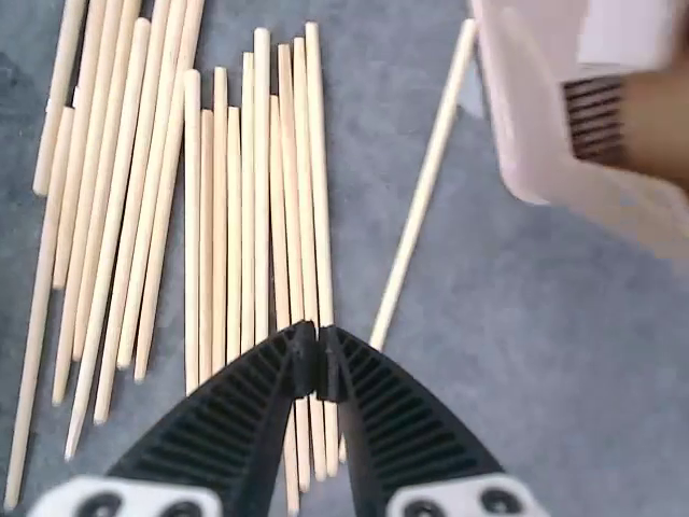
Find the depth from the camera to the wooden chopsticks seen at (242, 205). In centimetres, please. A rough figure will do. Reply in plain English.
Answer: About 20cm.
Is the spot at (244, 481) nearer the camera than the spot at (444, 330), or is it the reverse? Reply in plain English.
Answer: Should be the spot at (244, 481).
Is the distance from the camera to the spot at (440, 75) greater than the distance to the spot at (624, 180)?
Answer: Yes
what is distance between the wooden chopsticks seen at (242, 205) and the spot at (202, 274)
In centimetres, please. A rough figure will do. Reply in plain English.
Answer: 3cm
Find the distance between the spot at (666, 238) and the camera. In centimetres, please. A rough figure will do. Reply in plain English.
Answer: Estimated at 11cm.
